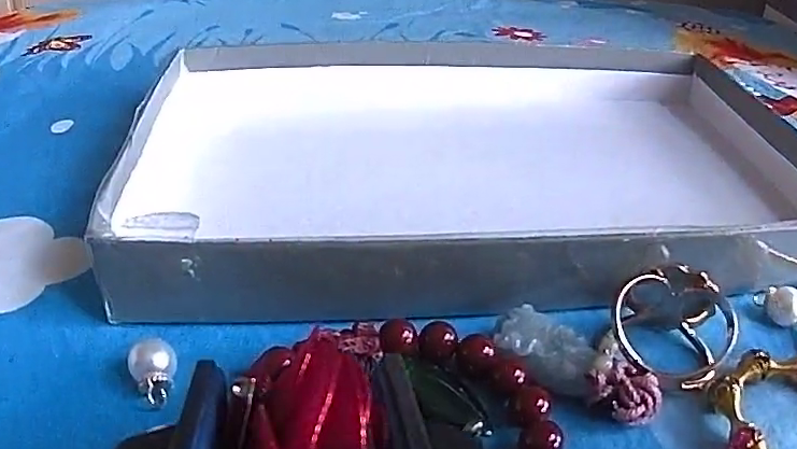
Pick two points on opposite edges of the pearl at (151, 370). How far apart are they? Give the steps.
Real size: about 1.9 cm
Endpoints: (151, 337), (151, 406)
Size in the image = 406 - 337 = 69 px
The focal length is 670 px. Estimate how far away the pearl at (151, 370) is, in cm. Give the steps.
Depth = focal length * real size / size in the image = 670 * 1.9 / 69 = 18.4 cm
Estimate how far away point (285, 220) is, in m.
0.246
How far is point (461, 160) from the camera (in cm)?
27.9
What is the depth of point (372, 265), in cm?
18.7
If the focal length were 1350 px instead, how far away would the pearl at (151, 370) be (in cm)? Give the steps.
Depth = focal length * real size / size in the image = 1350 * 1.9 / 69 = 37.2 cm
